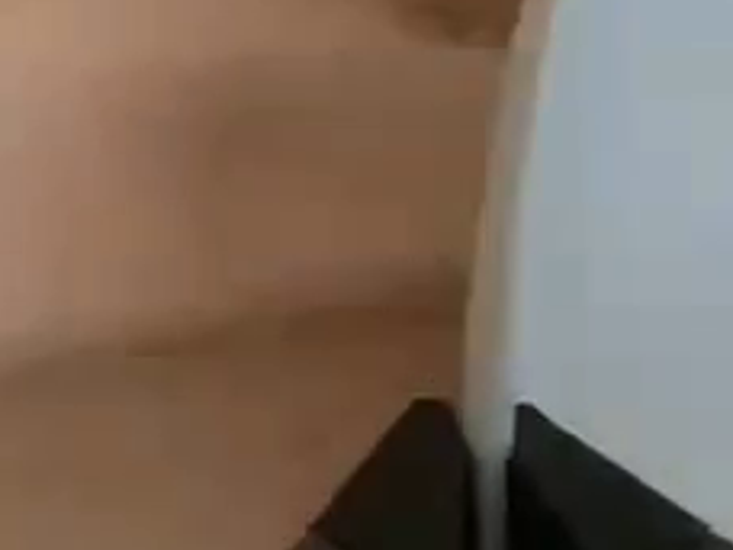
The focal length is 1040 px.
pixel (x=303, y=384) camera range: 18.7 centimetres.
viewer distance to pixel (x=8, y=374): 16.1 centimetres.
sensor-to-pixel (x=20, y=403) distance: 16.2 centimetres.
pixel (x=20, y=426) z-depth: 16.2 centimetres.
spatial distance pixel (x=303, y=384) to pixel (x=8, y=374): 5.1 centimetres.
depth at pixel (x=8, y=342): 16.2 centimetres.
